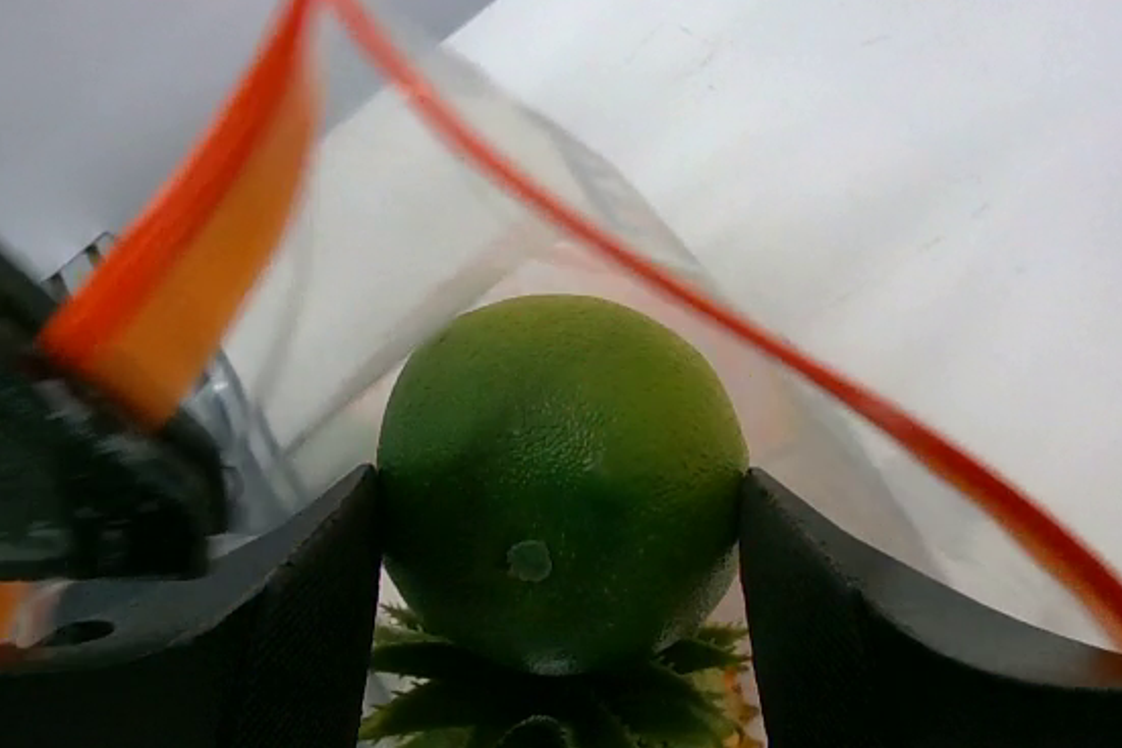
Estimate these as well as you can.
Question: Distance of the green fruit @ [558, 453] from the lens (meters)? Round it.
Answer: roughly 0.12 m

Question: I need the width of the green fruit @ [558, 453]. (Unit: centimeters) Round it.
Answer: roughly 6 cm

